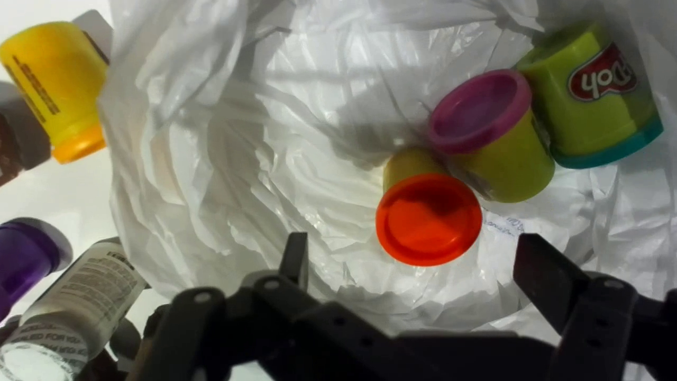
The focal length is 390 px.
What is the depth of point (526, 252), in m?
0.150
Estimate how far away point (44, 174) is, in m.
0.244
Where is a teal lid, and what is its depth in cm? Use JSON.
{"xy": [591, 160], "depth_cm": 18.3}
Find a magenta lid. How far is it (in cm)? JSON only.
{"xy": [480, 110], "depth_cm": 19.2}
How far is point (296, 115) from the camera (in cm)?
21.8
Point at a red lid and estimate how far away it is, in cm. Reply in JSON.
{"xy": [429, 213], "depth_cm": 17.9}
